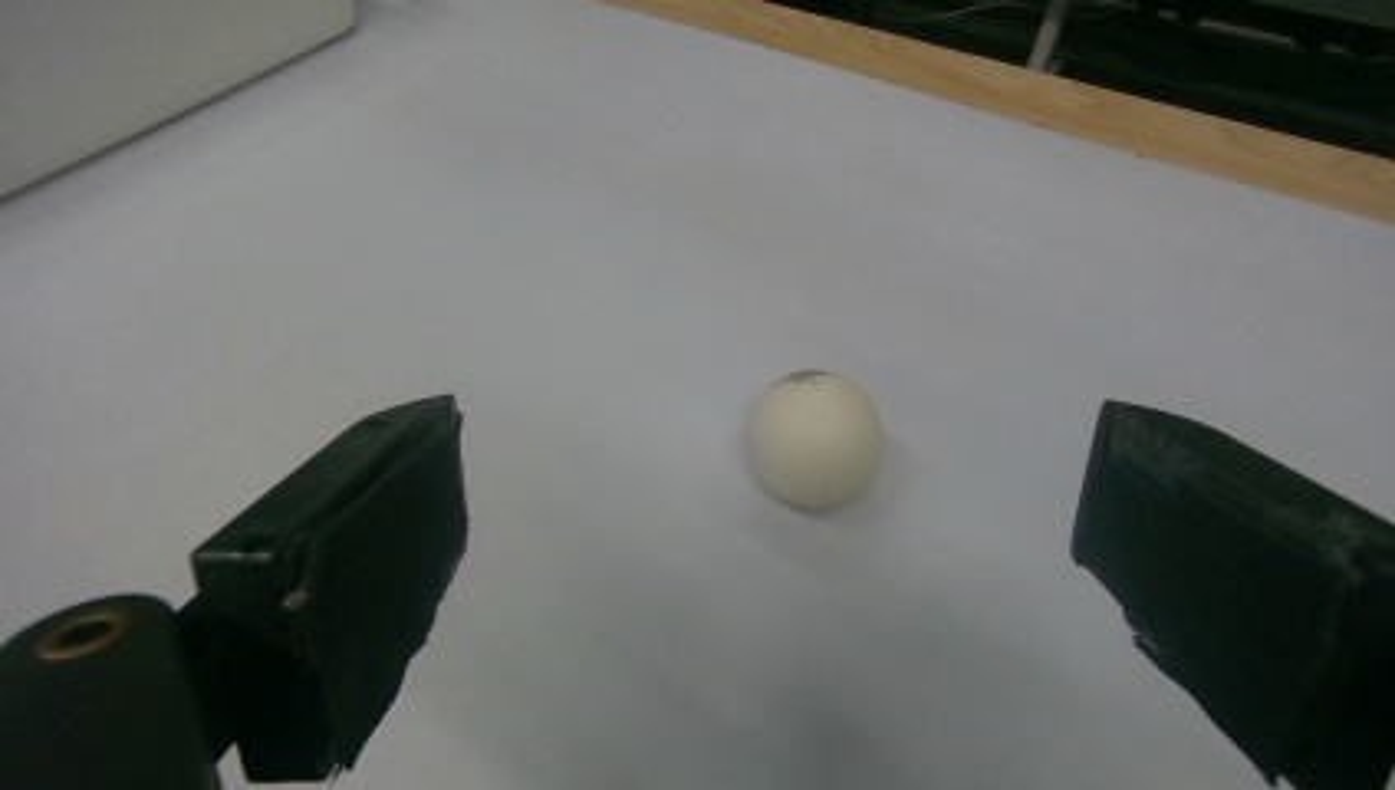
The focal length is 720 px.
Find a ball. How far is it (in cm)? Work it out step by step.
Pixel: (814, 439)
Edges: (814, 370), (814, 511)
Size in pixels = 511 - 370 = 141 px
Real size ~ 4.0 cm
Distance = focal length * real size / size in pixels = 720 * 4.0 / 141 = 20.4 cm
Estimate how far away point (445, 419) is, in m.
0.084
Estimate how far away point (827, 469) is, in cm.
19.7
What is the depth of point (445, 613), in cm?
20.5
